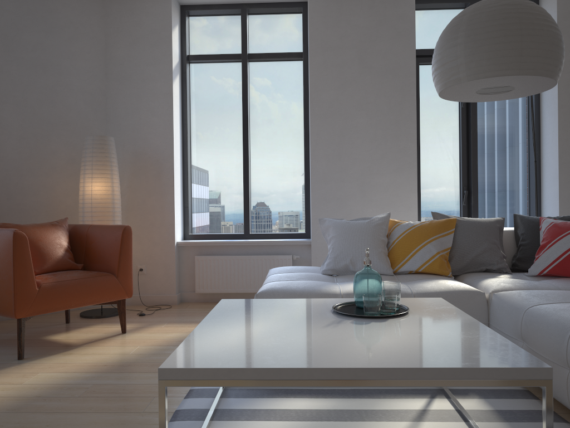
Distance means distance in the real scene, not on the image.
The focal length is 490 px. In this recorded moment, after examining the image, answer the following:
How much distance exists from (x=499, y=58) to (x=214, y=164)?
3.45 m

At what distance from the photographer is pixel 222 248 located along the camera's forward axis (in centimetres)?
485

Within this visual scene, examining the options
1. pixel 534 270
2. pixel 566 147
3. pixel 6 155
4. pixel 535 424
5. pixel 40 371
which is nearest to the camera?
pixel 535 424

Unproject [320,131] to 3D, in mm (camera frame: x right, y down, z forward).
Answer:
(334, -781, 4661)

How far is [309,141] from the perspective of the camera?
5003 millimetres

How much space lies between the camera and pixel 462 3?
16.2 ft

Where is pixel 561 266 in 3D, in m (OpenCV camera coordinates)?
(1.76, 0.33, 3.14)

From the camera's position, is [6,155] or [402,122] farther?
[402,122]

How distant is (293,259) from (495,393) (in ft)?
8.61

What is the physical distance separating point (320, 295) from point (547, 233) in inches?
65.2

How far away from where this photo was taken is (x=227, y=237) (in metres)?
5.04

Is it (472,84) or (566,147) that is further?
(566,147)

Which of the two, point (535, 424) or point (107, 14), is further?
point (107, 14)

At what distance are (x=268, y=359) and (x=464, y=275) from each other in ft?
7.63

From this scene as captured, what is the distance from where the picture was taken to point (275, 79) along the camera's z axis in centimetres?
514

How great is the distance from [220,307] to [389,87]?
10.3ft

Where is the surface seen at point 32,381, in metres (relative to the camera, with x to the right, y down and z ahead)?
(-1.34, 0.88, 2.61)

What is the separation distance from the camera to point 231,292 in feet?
15.6

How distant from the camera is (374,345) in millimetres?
1594

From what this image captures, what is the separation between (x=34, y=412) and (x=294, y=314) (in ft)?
4.10

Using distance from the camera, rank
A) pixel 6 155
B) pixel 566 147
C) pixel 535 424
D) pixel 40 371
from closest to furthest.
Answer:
pixel 535 424
pixel 40 371
pixel 6 155
pixel 566 147

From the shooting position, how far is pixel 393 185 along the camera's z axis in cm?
464

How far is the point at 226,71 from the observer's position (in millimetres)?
5156
